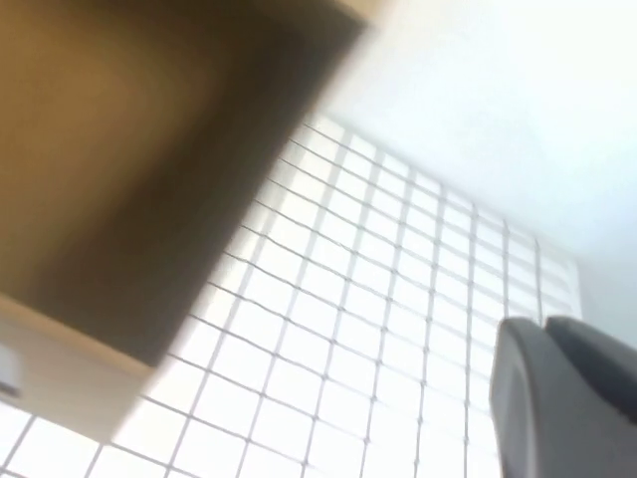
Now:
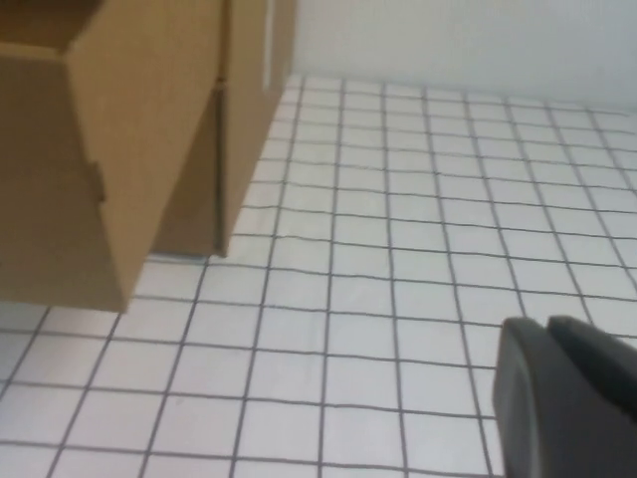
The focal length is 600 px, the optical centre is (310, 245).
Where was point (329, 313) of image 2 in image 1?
[263, 397]
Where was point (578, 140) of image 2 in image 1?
[521, 275]
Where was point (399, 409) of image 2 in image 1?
out of view
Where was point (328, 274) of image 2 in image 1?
[274, 354]
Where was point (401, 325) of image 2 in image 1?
[318, 429]
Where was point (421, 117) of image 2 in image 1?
[404, 198]
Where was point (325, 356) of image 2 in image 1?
[247, 442]
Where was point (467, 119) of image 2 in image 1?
[440, 217]
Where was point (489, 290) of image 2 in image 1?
[398, 413]
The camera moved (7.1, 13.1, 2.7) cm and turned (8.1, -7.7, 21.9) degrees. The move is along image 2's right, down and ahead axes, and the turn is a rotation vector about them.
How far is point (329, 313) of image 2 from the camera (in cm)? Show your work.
Same point in image 1: (263, 397)
Lens distortion: small
With the camera's turn undone = (263, 397) rotated by (-8.1, 7.7, -21.9) degrees = (422, 482)
Parallax in y = 482 - 313 = 169 px
Pixels from centre = 482 - 245 = 237 px
Depth = (focal length * move down - pixels from centre * move ahead) / parallax = (600 * 13.1 - 237 * 2.7) / 169 = (7860 - 639.9) / 169 = 7220.1 / 169 = 42.7 cm
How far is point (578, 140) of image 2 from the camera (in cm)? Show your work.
Same point in image 1: (521, 275)
Lens distortion: small
With the camera's turn undone = (521, 275) rotated by (-8.1, 7.7, -21.9) degrees = (629, 260)
Parallax in y = 260 - 140 = 120 px
Pixels from centre = 260 - 245 = 15 px
Depth = (focal length * move down - pixels from centre * move ahead) / parallax = (600 * 13.1 - 15 * 2.7) / 120 = (7860 - 40.5) / 120 = 7819.5 / 120 = 65.2 cm
